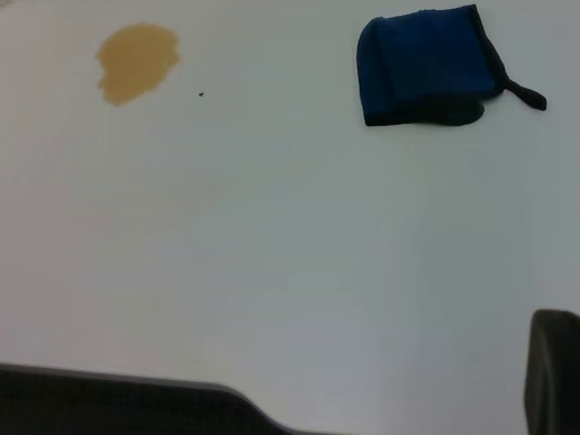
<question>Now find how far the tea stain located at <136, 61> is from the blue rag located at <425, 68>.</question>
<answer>0.259 m.</answer>
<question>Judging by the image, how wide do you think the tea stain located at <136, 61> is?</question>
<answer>0.079 m.</answer>
